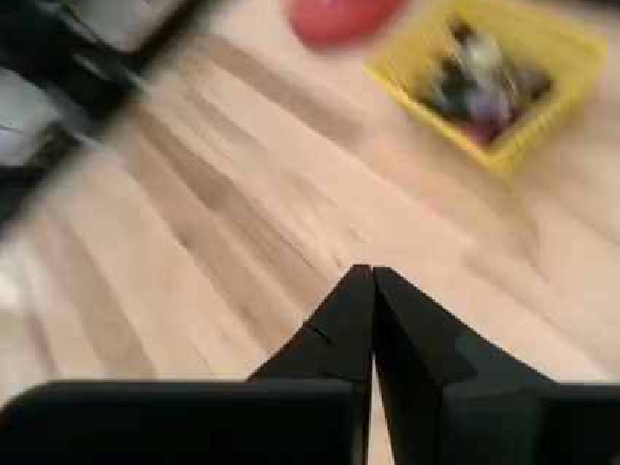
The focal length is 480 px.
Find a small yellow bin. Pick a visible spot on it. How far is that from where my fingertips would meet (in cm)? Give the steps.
Where the fingertips would meet: pixel (374, 288), depth ≈ 10.9 cm
Small yellow bin: pixel (541, 40), depth ≈ 35.6 cm
Forward = object depth - fingertip depth = 35.6 - 10.9 = 24.7 cm
Right of the fingertips ≈ 15.0 cm
Down from the fingertips ≈ -14.4 cm
Straight-line distance = sqrt(forward^2 + right^2 + down^2) = sqrt(24.7^2 + 15.0^2 + (-14.4)^2) = 32.3 cm
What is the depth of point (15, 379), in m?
0.49
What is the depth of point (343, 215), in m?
0.41
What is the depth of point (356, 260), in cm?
38.4
